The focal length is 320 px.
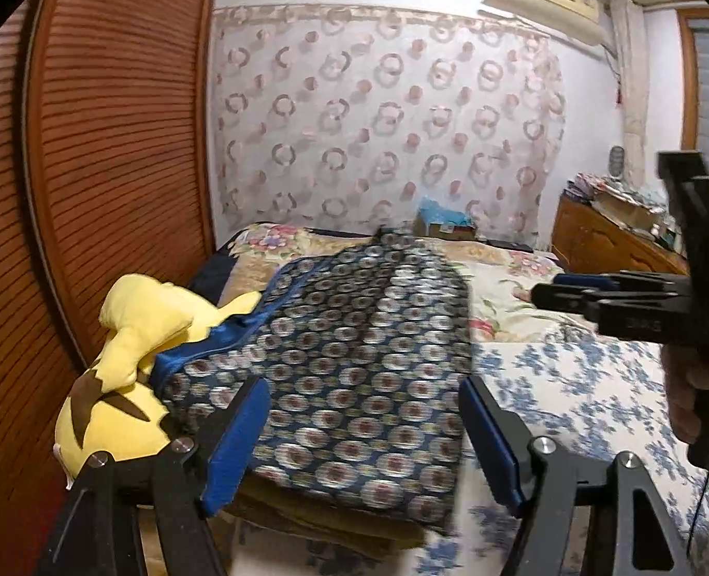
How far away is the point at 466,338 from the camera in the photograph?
0.800 feet

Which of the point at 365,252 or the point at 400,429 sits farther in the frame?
the point at 365,252

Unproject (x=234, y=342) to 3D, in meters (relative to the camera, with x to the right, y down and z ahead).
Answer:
(-0.079, 0.035, 0.198)

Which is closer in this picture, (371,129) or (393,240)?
(393,240)

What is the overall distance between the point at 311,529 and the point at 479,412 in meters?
0.121

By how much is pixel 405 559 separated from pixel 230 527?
119 mm

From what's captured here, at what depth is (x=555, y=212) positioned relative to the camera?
195.3 cm

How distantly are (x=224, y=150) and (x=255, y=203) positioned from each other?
0.426 metres

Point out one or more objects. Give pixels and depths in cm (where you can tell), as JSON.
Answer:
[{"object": "wooden wardrobe doors", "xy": [86, 187]}, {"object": "wooden dresser", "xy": [610, 244], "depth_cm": 139.1}, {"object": "olive folded cloth", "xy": [320, 521], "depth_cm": 12.7}, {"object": "blue waistband", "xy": [231, 334], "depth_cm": 21.3}, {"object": "yellow plush toy", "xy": [133, 368], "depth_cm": 32.7}, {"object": "blue-flowered sheet", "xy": [578, 420], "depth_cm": 23.3}]

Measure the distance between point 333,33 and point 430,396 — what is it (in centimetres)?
204.6

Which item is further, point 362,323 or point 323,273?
point 323,273

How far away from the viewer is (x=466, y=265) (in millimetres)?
1218

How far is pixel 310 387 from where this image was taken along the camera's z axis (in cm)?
18.8

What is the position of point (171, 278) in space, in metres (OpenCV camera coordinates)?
(-0.562, -0.035, 0.870)

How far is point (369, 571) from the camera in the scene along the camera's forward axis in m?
0.139

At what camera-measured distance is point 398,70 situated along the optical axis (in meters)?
1.580

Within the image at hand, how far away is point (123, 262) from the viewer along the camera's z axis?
0.623 meters

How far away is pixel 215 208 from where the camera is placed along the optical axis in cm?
203.3
